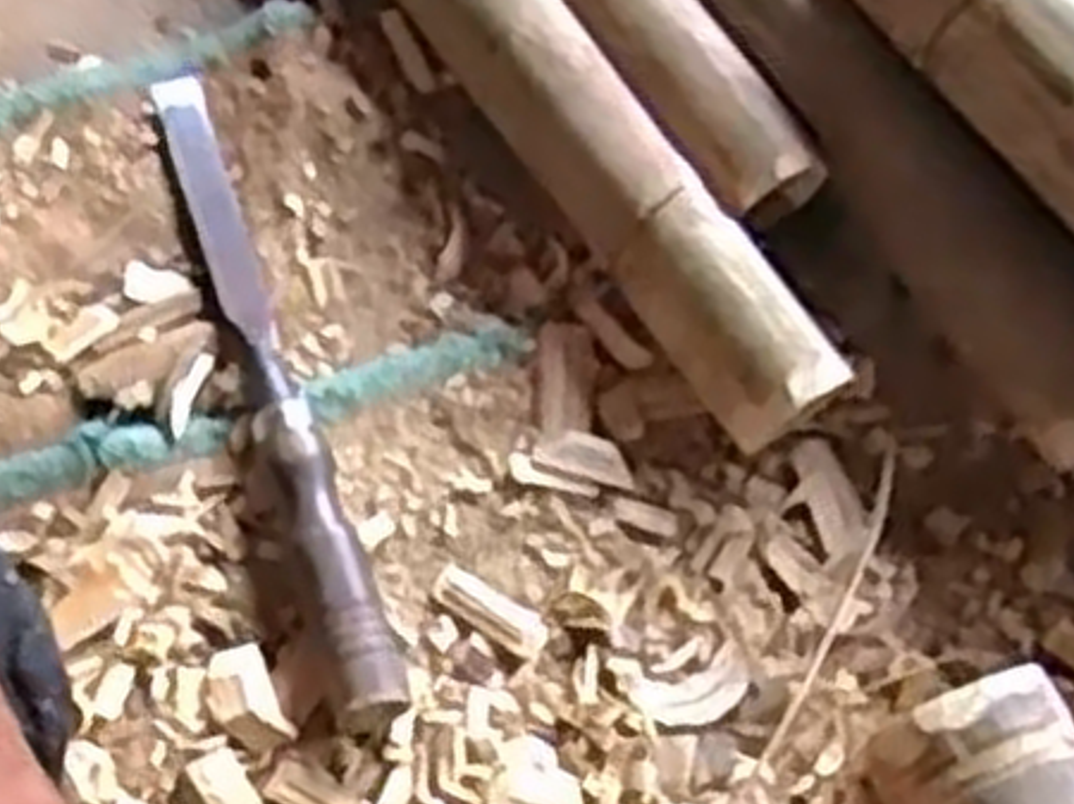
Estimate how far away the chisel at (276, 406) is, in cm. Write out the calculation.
Edges: (179, 79), (378, 733)
Real span ≈ 22.6 cm
Span in the image = √((378 − 179)² + (733 − 79)²) = 684 px
Focal length ≈ 1810 px
Depth = focal length × real span ÷ span in the image = 1810 × 22.6 ÷ 684 = 59.8 cm
